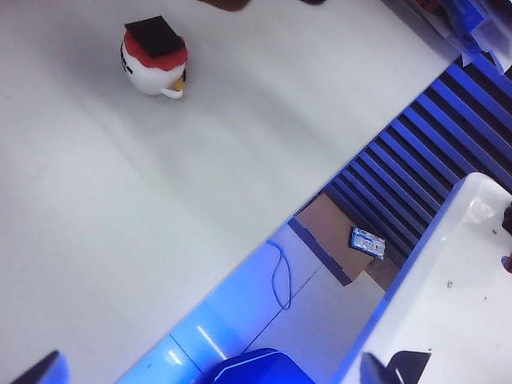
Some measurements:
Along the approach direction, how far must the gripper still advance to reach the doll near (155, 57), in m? approx. 0.259 meters
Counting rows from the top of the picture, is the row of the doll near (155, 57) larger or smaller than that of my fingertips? smaller
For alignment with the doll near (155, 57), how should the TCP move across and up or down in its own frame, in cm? 6.7 centimeters to the left, 3.2 centimeters up
